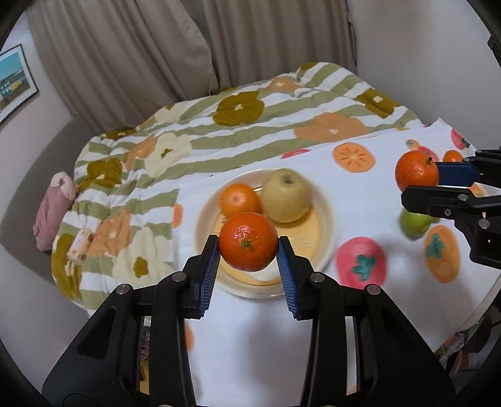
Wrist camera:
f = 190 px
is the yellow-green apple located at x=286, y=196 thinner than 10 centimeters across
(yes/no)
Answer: Yes.
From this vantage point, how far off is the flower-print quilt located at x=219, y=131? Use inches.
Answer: 32.2 inches.
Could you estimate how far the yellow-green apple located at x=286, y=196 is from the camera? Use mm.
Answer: 235 millimeters.
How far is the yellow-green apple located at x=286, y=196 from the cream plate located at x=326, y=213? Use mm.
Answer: 64 millimeters.
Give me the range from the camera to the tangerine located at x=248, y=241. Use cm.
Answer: 10.4 centimeters.
